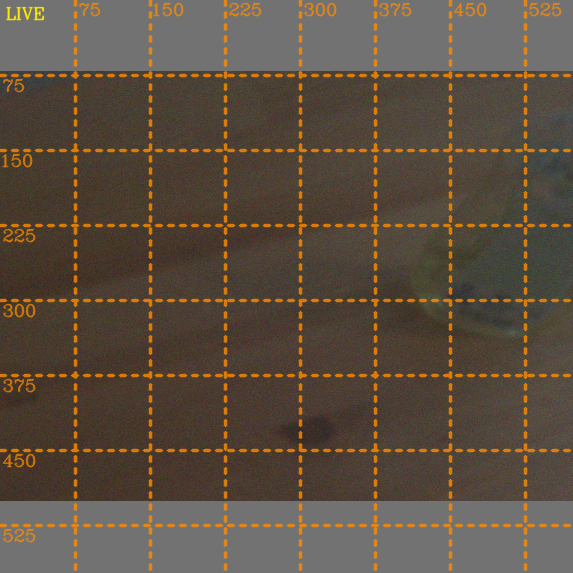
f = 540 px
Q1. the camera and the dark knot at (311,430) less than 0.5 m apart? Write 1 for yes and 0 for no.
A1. 1

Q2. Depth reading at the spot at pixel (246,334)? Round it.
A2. about 0.28 m

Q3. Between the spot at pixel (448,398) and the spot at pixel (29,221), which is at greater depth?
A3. the spot at pixel (29,221)

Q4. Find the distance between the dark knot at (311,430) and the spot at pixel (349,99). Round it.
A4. about 0.22 m

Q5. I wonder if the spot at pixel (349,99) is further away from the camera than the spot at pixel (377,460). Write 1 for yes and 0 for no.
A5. 1

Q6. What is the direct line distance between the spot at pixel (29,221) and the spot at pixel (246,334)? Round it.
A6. about 0.14 m

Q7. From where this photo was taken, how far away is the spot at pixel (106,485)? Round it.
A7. about 0.25 m

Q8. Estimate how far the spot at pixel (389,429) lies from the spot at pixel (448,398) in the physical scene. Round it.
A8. about 0.03 m

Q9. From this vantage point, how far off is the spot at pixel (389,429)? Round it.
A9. about 0.26 m

